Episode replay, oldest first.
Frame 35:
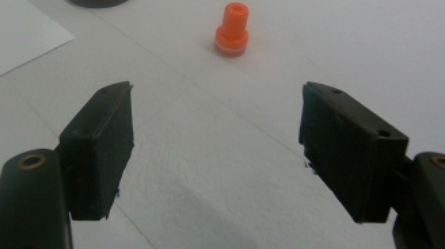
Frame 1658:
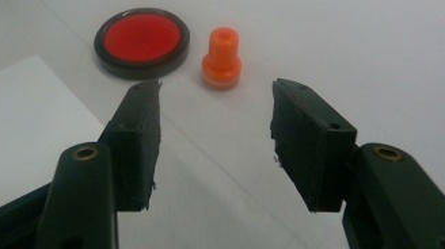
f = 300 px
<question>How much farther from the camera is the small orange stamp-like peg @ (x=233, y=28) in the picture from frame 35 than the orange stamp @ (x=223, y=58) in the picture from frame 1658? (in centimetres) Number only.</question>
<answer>3.9</answer>
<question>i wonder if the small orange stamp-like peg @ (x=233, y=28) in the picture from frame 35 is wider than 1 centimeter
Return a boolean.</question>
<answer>true</answer>
